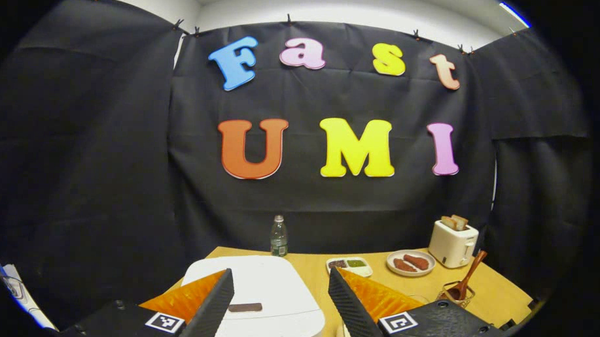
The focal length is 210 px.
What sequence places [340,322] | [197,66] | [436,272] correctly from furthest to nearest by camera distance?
[197,66] → [436,272] → [340,322]

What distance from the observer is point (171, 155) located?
31.98 inches

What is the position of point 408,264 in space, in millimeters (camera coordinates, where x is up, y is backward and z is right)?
(-366, -575, 381)

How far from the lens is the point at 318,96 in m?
0.872

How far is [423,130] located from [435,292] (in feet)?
2.524

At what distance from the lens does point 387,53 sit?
0.849 m

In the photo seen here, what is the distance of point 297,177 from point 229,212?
335 millimetres

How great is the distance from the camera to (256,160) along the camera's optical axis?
2.821 feet

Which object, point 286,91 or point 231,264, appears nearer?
point 231,264

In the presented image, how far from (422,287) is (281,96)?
0.976 metres

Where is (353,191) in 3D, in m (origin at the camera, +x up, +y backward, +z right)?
(-0.109, -0.855, 0.227)

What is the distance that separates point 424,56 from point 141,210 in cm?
162.8

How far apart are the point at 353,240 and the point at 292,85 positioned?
2.690 feet

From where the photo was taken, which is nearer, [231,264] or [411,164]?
[231,264]

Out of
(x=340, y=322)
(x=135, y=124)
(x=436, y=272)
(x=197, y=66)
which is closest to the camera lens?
(x=340, y=322)

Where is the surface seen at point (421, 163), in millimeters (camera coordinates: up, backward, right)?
(34, -831, 551)

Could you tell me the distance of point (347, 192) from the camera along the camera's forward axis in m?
0.856

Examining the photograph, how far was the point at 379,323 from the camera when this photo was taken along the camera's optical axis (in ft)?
0.200

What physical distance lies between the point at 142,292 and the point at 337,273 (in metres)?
0.978

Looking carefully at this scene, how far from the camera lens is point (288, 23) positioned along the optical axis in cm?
85.2

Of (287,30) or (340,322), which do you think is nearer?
(340,322)

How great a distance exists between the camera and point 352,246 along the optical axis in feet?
2.758

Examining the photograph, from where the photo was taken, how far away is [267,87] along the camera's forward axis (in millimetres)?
864
